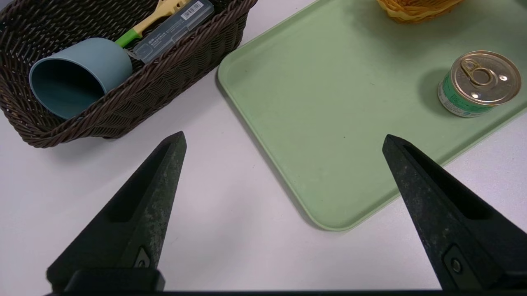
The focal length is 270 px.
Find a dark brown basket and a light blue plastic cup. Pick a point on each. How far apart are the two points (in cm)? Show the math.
Dark brown basket: at (44, 26), depth ≈ 33.3 cm
Light blue plastic cup: at (74, 76), depth ≈ 31.9 cm
Gap across the image ≈ 8.3 cm
Depth gap = 33.3 − 31.9 = 1.4 cm
Straight-line distance = √(gap across the image² + depth gap²) = √(8.3² + 1.4²) = 8.4 cm
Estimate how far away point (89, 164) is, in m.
0.359
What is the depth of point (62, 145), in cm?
37.6
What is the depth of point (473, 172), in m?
0.285
